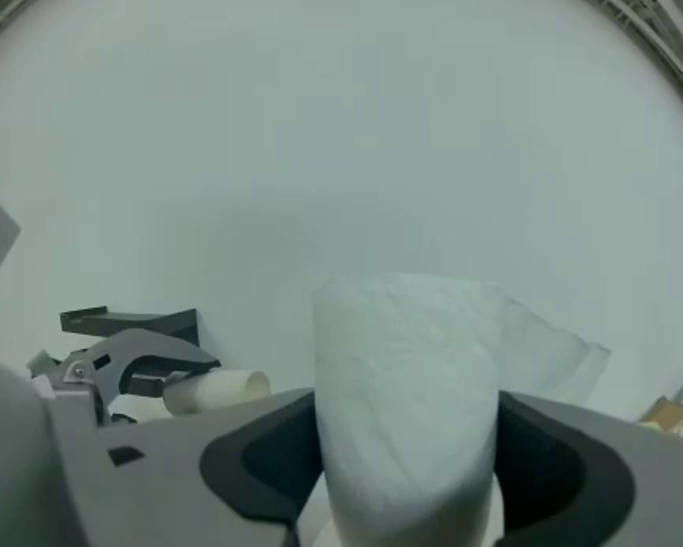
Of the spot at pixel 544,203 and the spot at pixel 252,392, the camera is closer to the spot at pixel 252,392.
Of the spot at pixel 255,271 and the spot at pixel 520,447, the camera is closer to the spot at pixel 520,447.
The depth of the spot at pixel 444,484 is 6.8 cm.
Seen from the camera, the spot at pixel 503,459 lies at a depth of 6.9 cm.
